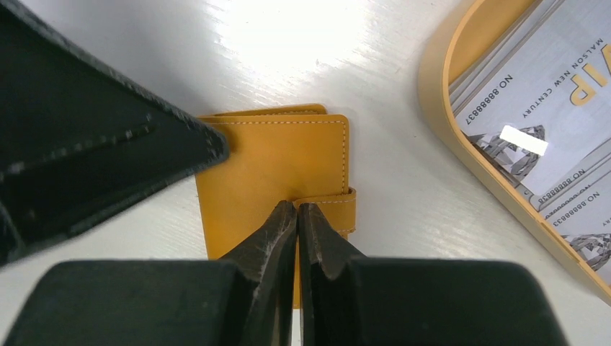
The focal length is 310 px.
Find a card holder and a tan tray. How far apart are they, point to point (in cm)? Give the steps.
Card holder: at (289, 140), depth ≈ 15.5 cm
Tan tray: at (470, 41), depth ≈ 13.8 cm
Gap in the image plane ≈ 9.2 cm
Depth gap = 15.5 - 13.8 = 1.7 cm
Total distance = √(gap in the image plane² + depth gap²) = √(9.2² + 1.7²) = 9.4 cm
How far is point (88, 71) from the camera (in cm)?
9.5
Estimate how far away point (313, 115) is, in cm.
15.3
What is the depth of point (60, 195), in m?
0.09
